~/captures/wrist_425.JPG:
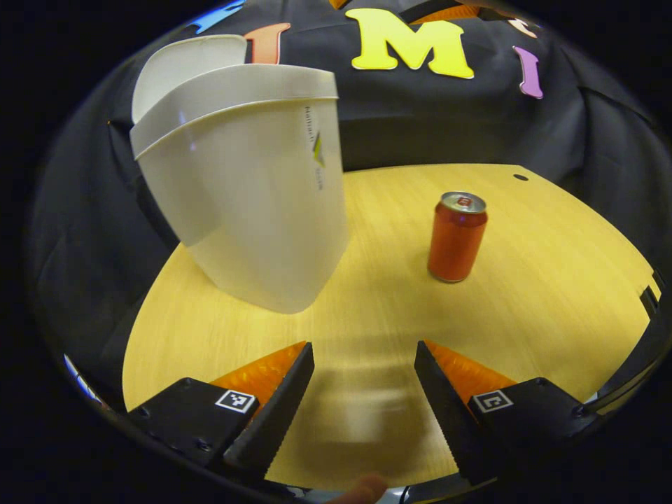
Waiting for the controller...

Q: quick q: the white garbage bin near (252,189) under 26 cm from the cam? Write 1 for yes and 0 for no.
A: 1
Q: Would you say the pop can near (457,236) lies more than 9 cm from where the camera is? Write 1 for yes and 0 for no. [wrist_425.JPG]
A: 1
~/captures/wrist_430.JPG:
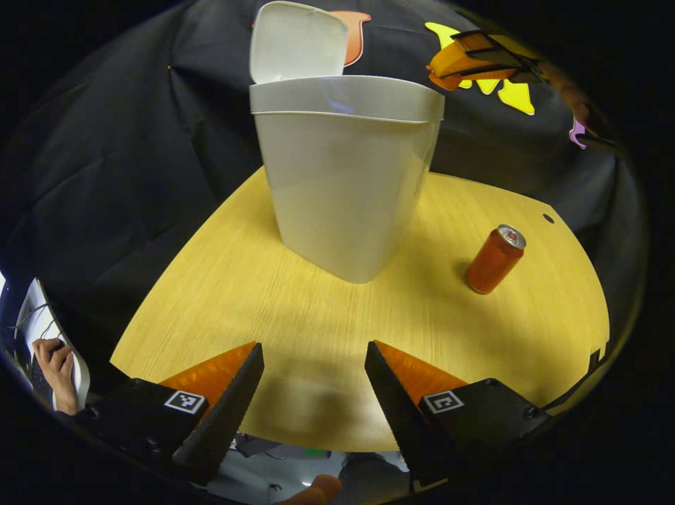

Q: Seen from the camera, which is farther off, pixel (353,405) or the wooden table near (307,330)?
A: the wooden table near (307,330)
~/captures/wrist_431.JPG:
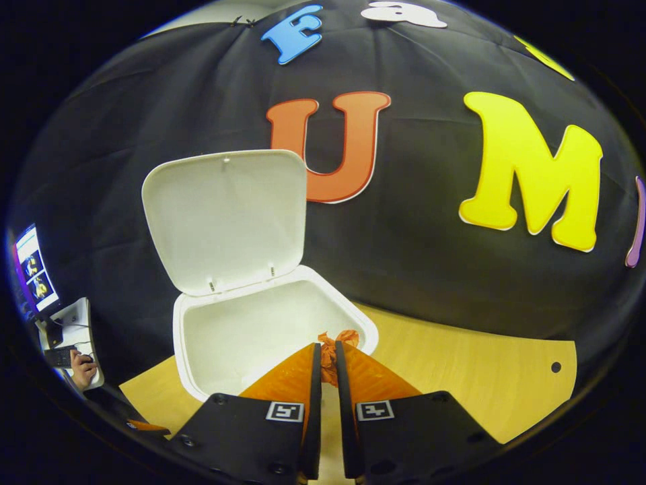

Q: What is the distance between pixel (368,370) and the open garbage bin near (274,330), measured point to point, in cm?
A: about 29.6 cm
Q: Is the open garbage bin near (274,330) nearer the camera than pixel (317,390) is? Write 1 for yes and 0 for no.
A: 0
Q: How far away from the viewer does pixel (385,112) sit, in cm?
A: about 36.2 cm
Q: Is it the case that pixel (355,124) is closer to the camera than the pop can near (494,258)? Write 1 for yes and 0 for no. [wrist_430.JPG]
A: 1
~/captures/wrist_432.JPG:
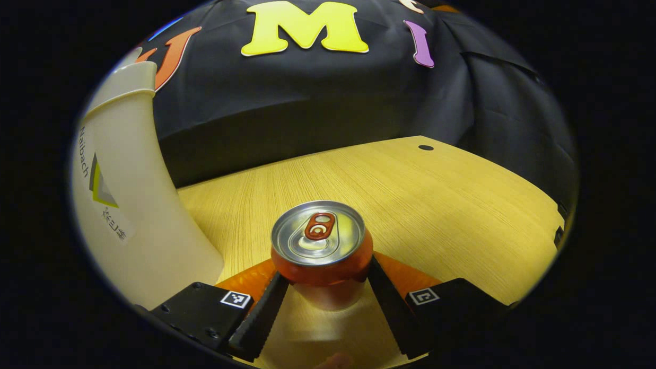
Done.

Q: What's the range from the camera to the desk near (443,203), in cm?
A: about 21.7 cm
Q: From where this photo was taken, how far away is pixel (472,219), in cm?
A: about 17.7 cm
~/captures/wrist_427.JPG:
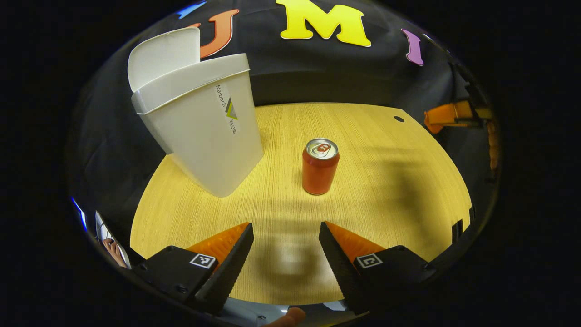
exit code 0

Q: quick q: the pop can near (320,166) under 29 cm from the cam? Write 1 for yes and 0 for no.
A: 1
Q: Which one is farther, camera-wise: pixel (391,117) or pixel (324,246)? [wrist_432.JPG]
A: pixel (391,117)
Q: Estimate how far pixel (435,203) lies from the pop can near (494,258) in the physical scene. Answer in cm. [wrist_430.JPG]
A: about 26.2 cm
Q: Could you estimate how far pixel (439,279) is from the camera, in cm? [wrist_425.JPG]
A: about 25.5 cm
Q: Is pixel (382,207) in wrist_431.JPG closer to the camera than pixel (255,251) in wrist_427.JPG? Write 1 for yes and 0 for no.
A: 0
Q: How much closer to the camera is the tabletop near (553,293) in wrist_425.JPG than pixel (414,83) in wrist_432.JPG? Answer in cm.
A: 23.3 cm
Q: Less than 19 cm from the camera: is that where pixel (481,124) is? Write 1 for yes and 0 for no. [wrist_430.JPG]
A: 0
